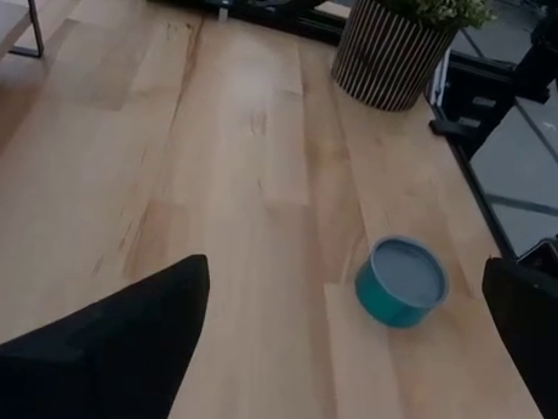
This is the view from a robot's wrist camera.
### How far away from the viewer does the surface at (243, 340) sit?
25.6 cm

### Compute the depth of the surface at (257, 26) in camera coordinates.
56.9 cm

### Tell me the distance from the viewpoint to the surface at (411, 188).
40.3 cm

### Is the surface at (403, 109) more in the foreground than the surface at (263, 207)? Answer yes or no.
no

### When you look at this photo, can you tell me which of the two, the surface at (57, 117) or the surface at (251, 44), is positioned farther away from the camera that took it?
the surface at (251, 44)

